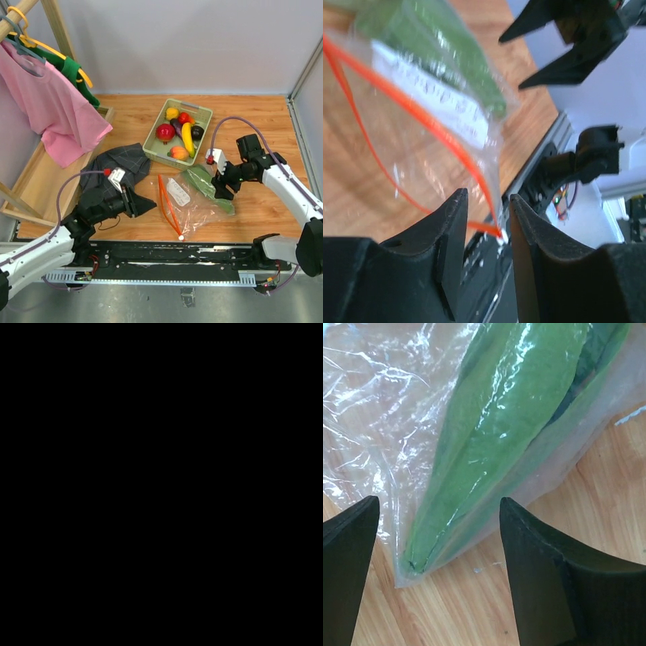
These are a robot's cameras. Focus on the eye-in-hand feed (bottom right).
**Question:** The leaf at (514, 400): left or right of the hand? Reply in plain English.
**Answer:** Aligning the TCP with the leaf at (514, 400) requires a shift to the right.

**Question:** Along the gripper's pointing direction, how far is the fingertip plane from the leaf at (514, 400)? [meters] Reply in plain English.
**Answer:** Moving straight along its axis, the tool tip reaches the level of the leaf at (514, 400) after 0.046 m.

